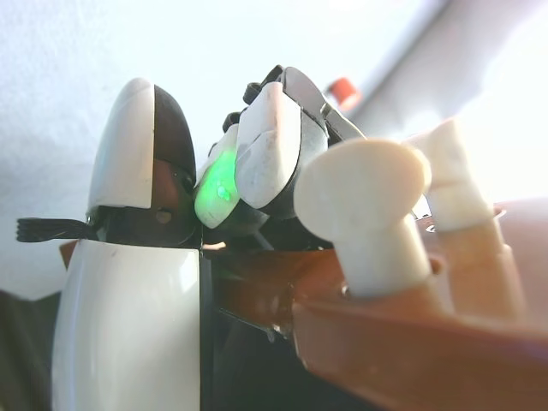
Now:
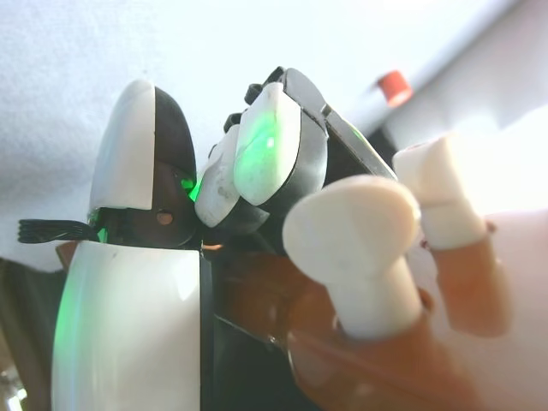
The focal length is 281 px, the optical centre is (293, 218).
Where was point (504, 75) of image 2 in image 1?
[441, 75]
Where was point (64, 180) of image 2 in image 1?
[40, 192]
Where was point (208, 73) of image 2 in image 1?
[166, 85]
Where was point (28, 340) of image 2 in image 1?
[12, 371]
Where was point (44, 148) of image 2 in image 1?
[20, 161]
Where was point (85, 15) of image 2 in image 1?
[50, 39]
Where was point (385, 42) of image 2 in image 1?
[327, 52]
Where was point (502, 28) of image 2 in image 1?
[433, 34]
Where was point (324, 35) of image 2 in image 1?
[268, 47]
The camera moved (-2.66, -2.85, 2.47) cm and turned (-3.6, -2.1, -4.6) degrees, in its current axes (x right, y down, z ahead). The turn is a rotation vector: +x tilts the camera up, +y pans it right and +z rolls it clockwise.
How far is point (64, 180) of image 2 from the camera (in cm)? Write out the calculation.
In image 1: (40, 192)
Lens distortion: small
Without the rotation = (40, 192) rotated by (3.6, 2.1, 4.6) degrees = (59, 156)
Disparity in y = 156 − 180 = -24 px
Pixels from centre = 156 − 218 = -62 px
Depth = (focal length × move down − pixels from centre × move ahead) ÷ disparity = (281 × (-2.85) − (-62) × 2.47) ÷ (-24) = (-800.85 − (-153.14)) ÷ (-24) = -647.71 ÷ (-24) = 27.0 cm
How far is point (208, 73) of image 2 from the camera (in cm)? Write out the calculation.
In image 1: (166, 85)
Lens distortion: small
Without the rotation = (166, 85) rotated by (3.6, 2.1, 4.6) degrees = (186, 55)
Disparity in x = 186 − 208 = -22 px
Pixels from centre = 186 − 293 = -107 px
Depth = (focal length × move right − pixels from centre × move ahead) ÷ disparity = (281 × (-2.66) − (-107) × 2.47) ÷ (-22) = (-747.46 − (-264.29)) ÷ (-22) = -483.17 ÷ (-22) = 22.0 cm
